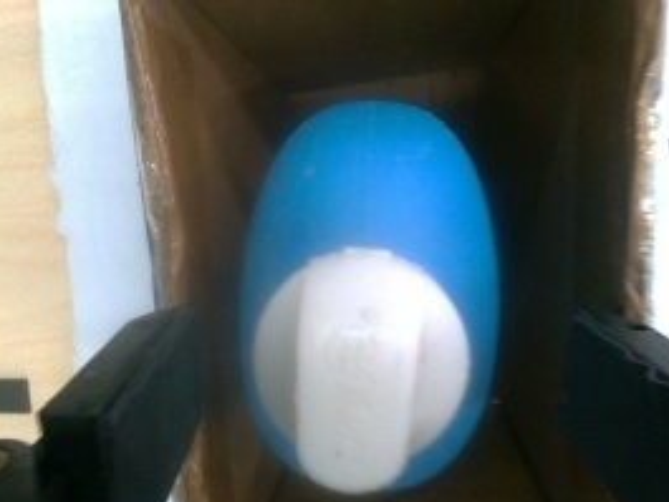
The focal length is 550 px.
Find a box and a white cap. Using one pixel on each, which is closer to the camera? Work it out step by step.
Box: at (531, 71), depth ≈ 16.1 cm
White cap: at (359, 334), depth ≈ 6.0 cm
Depths: 6.0 < 16.1
Closer to the camera: white cap
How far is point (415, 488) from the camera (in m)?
0.175
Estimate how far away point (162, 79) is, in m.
0.113
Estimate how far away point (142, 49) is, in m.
0.106
